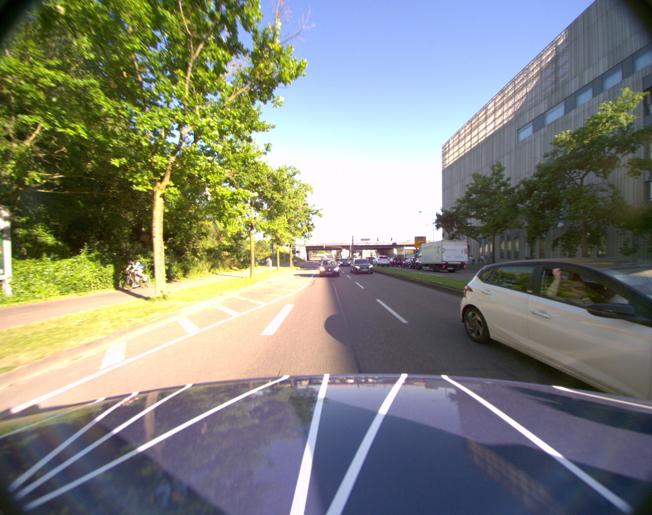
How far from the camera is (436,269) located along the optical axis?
21.4 meters

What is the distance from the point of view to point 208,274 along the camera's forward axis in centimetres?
2132

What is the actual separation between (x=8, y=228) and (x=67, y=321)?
6.66 meters

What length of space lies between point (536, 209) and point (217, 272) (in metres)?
28.5

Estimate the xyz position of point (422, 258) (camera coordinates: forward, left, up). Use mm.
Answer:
(24208, -10060, 123)

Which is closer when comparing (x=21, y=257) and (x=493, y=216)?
(x=21, y=257)

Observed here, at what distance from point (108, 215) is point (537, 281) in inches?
712

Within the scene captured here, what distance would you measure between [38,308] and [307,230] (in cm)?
2799

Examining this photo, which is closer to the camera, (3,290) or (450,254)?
(3,290)

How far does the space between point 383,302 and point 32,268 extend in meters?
15.2

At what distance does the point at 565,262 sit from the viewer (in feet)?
85.3

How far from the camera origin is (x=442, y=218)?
115 feet

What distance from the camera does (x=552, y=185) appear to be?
17.3m

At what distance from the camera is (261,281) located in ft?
51.6

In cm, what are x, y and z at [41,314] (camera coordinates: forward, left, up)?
(698, 871, -167)

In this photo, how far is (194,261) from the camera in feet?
63.3

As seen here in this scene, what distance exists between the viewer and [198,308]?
7.57 meters

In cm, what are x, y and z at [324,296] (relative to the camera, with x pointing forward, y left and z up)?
(1017, 13, -161)

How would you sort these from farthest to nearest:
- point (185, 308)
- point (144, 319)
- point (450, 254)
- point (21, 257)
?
point (450, 254)
point (21, 257)
point (185, 308)
point (144, 319)

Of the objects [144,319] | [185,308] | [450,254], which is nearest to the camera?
[144,319]

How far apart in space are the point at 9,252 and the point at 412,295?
1592cm

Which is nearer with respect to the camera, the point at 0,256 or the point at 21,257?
the point at 0,256

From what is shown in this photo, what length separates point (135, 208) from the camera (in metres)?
13.5
